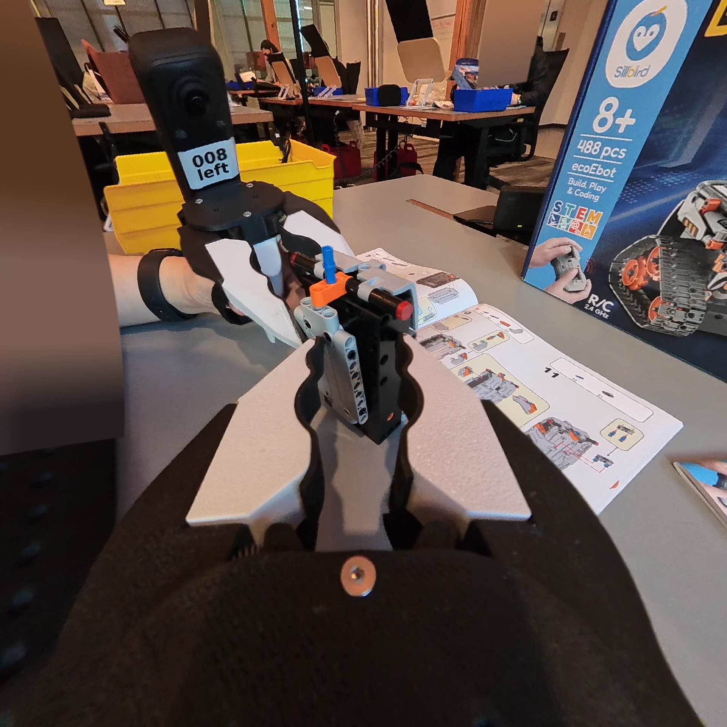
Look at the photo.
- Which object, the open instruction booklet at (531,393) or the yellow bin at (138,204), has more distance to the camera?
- the yellow bin
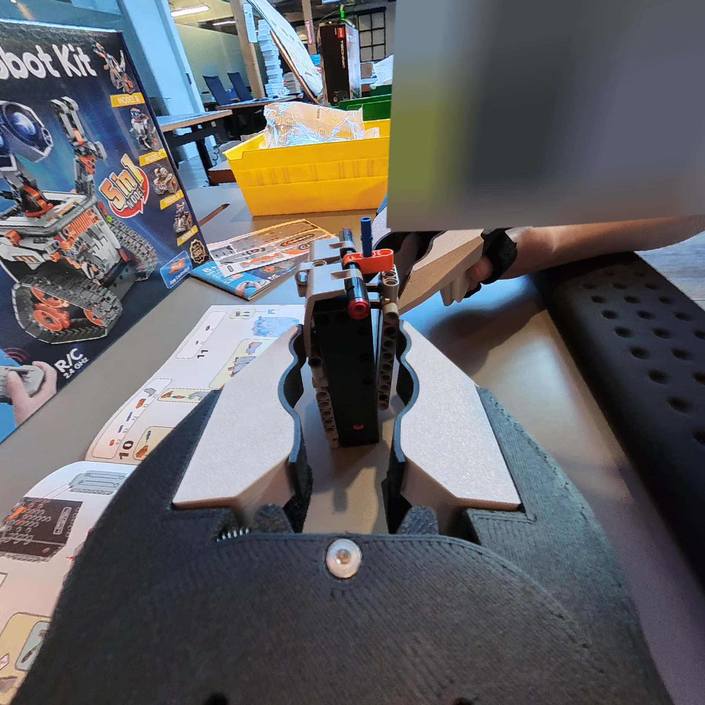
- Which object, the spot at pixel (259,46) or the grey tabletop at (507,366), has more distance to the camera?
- the spot at pixel (259,46)
